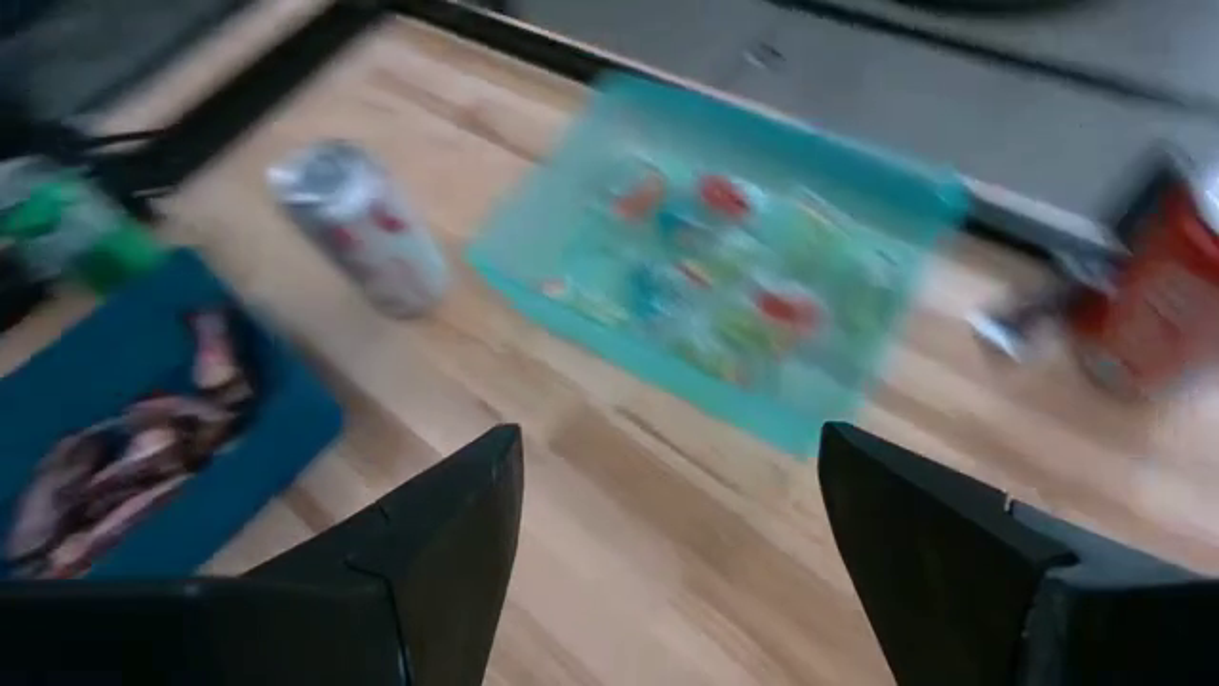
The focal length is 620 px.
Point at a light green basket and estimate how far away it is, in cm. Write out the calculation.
Position in the image: (899, 197)
Endpoints: (559, 151), (895, 327)
Size in the image = sqrt((895 - 559)^2 + (327 - 151)^2) = 379 px
Physical size ≈ 25.8 cm
Distance = focal length * physical size / size in the image = 620 * 25.8 / 379 = 42.2 cm
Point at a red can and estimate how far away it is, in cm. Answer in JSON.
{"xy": [1145, 326], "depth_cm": 29.7}
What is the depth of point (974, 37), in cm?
169.7
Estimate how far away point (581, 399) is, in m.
0.403
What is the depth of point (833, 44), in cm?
178.8
